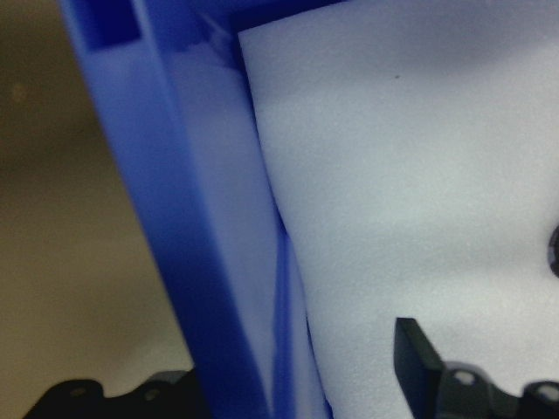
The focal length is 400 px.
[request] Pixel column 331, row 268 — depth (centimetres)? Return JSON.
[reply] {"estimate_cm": 19.8}
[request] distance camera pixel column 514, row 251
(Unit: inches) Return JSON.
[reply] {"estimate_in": 7.6}
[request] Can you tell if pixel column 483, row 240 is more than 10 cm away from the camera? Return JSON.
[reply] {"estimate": true}
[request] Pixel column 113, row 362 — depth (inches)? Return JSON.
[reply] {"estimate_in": 8.6}
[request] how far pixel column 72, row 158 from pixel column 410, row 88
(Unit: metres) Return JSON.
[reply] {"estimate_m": 0.160}
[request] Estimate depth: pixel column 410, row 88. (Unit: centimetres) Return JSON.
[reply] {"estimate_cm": 17.7}
